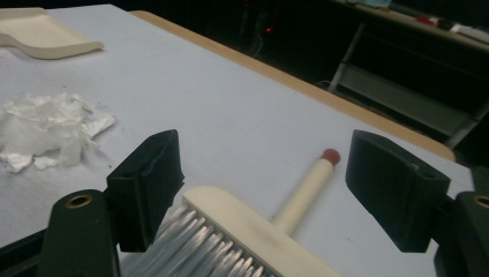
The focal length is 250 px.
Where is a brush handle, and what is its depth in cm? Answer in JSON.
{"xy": [286, 222], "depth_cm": 23.5}
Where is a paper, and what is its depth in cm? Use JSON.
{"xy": [50, 124], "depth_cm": 24.4}
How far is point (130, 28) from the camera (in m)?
0.523
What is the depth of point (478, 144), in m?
1.337
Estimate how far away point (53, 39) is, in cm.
41.5
